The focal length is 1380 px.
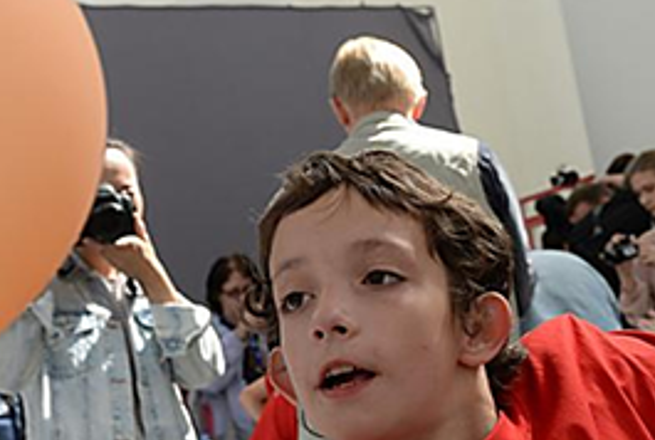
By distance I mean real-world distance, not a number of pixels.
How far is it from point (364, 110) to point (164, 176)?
279 centimetres

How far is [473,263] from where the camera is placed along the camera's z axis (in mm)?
1239

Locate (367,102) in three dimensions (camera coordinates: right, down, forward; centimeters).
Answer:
(7, -20, 245)

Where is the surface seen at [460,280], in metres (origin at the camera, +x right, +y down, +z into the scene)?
(0.12, 0.05, 1.22)

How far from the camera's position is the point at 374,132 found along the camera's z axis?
2333mm

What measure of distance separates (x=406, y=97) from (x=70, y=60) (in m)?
1.39

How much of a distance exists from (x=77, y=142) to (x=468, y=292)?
1.21 feet

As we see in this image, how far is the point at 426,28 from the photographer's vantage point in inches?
228

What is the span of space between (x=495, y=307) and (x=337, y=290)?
0.18 m

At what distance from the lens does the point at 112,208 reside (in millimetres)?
2519

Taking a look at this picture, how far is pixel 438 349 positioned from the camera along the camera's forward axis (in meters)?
1.16

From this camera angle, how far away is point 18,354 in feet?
8.33

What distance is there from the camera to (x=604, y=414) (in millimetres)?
1246

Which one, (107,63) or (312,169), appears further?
(107,63)

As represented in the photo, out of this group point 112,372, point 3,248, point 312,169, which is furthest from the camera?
point 112,372

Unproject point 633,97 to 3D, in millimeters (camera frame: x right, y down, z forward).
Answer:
(1660, -661, 7527)

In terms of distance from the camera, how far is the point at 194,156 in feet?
17.2

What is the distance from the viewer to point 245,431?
180 inches

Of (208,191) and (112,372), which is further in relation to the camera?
(208,191)

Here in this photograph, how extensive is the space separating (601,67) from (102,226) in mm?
5537

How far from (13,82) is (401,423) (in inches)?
16.0

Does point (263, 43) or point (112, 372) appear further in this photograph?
point (263, 43)

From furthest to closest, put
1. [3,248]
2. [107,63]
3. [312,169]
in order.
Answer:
[107,63] → [312,169] → [3,248]
